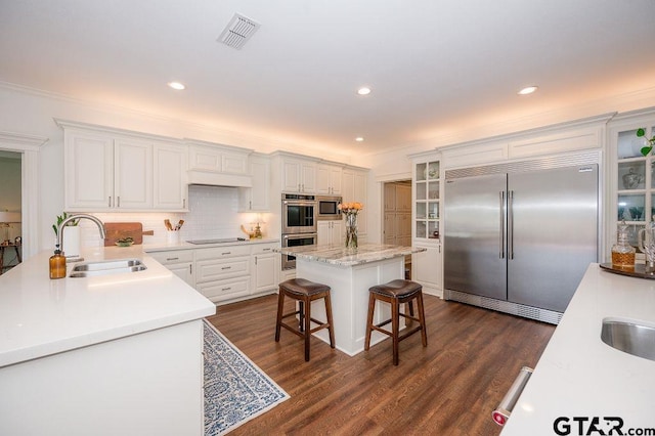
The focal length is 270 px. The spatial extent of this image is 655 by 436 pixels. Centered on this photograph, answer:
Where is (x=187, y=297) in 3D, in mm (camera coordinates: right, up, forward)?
(-631, -358, 1238)

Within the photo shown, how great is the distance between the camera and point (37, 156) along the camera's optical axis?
121 inches

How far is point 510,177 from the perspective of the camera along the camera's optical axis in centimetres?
351

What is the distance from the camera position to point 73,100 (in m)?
3.27

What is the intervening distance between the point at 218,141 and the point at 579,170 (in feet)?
15.6

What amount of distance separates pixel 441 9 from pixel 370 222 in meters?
4.38

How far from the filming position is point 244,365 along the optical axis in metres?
2.32

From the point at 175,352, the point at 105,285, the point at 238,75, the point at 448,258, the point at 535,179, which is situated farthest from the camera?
the point at 448,258

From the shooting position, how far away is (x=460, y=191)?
13.0 ft

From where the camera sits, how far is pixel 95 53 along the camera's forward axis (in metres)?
2.35

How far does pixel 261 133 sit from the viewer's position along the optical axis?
184 inches

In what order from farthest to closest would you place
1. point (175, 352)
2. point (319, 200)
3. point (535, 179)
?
1. point (319, 200)
2. point (535, 179)
3. point (175, 352)

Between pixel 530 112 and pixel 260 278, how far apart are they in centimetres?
450

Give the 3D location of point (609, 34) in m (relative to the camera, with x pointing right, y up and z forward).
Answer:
(2.17, 1.41, 2.11)

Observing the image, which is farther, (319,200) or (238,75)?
(319,200)

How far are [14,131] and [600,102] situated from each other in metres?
6.66

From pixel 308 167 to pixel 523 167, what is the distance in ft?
10.3

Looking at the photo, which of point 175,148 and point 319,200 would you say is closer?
point 175,148

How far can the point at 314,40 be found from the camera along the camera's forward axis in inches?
86.0

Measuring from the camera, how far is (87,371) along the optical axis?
3.01ft

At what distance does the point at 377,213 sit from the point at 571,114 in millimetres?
3358

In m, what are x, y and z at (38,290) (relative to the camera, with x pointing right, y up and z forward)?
(-1.41, -0.35, 1.34)

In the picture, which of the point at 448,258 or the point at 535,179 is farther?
the point at 448,258
